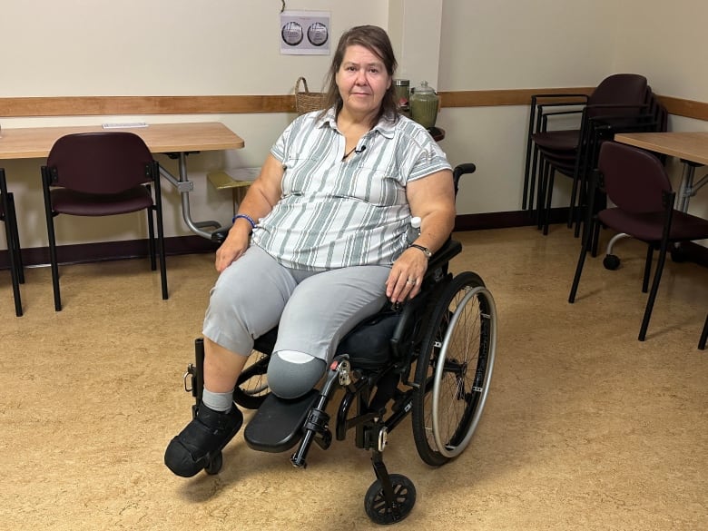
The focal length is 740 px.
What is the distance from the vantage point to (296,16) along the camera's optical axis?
3729 millimetres

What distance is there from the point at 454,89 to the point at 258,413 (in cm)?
284

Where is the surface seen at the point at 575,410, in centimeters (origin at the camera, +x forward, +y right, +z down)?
(248, 75, 49)

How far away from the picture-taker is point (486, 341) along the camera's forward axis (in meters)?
2.30

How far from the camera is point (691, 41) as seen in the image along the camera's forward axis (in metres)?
3.86

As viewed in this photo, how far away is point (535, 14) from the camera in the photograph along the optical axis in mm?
4184

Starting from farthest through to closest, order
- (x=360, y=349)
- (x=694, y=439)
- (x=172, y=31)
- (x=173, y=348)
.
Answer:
(x=172, y=31) → (x=173, y=348) → (x=694, y=439) → (x=360, y=349)

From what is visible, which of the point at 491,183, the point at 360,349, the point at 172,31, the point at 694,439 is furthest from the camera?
the point at 491,183

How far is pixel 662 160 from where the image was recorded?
389 cm

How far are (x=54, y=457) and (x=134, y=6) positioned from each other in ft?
7.33

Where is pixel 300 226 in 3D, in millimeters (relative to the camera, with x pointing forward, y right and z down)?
(2053, -148, -109)

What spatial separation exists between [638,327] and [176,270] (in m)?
2.17

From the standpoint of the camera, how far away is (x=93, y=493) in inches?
78.7

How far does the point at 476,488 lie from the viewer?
2072 mm

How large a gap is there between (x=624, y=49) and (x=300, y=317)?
3.38m

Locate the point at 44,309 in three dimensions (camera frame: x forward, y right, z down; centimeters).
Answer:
(318, -134, 19)

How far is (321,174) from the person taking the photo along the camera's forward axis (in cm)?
212

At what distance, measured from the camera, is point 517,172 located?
4445 millimetres

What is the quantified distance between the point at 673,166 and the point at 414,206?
2476 millimetres

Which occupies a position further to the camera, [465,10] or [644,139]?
[465,10]

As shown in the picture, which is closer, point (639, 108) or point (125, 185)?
point (125, 185)

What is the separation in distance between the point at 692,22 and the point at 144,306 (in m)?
3.11

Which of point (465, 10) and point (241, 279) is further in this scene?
point (465, 10)
